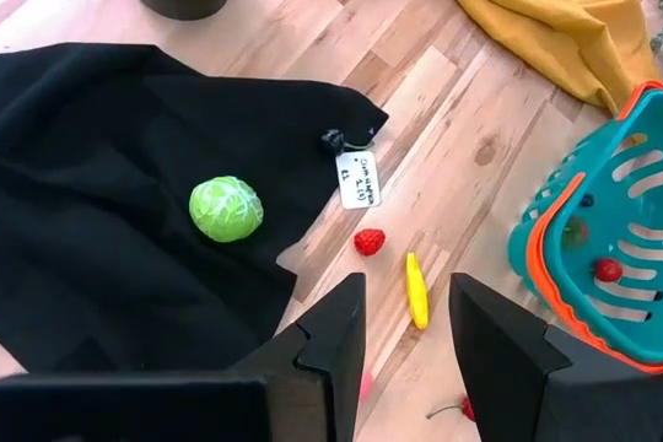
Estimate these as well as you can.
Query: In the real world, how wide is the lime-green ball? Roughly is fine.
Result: roughly 2 inches
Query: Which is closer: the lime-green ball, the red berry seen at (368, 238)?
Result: the lime-green ball
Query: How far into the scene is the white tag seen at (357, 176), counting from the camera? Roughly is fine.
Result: roughly 14 inches
